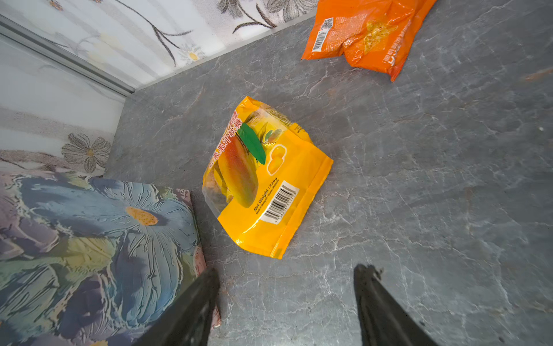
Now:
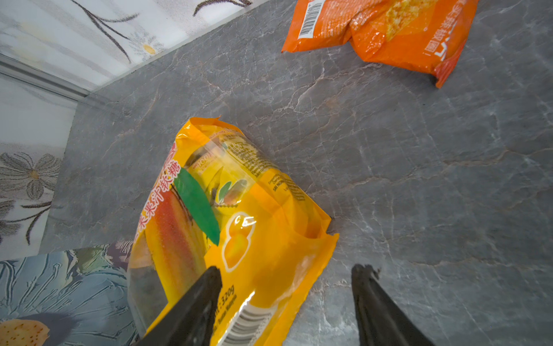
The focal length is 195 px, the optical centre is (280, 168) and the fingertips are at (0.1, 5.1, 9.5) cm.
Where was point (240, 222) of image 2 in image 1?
[278, 150]
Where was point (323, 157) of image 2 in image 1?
[325, 124]
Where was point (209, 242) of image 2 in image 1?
[259, 163]
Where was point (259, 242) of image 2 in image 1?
[289, 159]
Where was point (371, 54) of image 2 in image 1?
[355, 62]
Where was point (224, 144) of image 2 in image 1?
[267, 110]
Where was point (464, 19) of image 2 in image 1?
[405, 44]
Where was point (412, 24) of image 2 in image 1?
[377, 45]
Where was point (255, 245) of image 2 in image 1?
[286, 161]
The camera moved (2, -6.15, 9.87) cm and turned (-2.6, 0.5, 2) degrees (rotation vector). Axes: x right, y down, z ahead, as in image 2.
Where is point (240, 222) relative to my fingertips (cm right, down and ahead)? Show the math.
Match in image 1: (278, 150)
Lens distortion: small
Corrected for the turn = (278, 150) rotated by (2.6, -0.5, -2) degrees = (275, 141)
Parallax in y = 141 − 222 = -81 px
Pixels from centre = 141 − 168 = -27 px
Depth = (focal length × move down − pixels from centre × move ahead) ÷ parallax = (195 × (-6.15) − (-27) × 9.87) ÷ (-81) = (-1199.25 − (-266.49)) ÷ (-81) = -932.76 ÷ (-81) = 11.5 cm
Right of the camera ≈ -2.4 cm
Down from the camera ≈ 3.0 cm
From the fingertips = (right, down, depth) − fingertips = (-2.4, 3.0, 11.5) − (0.1, 5.1, 9.5) = (-2.5, -2.1, 2.0) cm
Would closing now pinch that exact spot? no
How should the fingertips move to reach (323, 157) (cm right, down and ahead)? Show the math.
Match in image 1: (325, 124)
Lens distortion: small, but non-square pixels can throw off triangulation
Depth ≈ 16.7 cm
Right of the camera = (x − centre x) × depth ÷ focal length = (323 − 280) × 16.7 ÷ 195 = 3.7 cm
Down from the camera = (y − centre y) × depth ÷ focal length = (157 − 168) × 16.7 ÷ 195 = -0.9 cm
From the fingertips = (right, down, depth) − fingertips = (3.7, -0.9, 16.7) − (0.1, 5.1, 9.5) = (3.6, -6.0, 7.2) cm
Would closing now pinch that exact spot? no
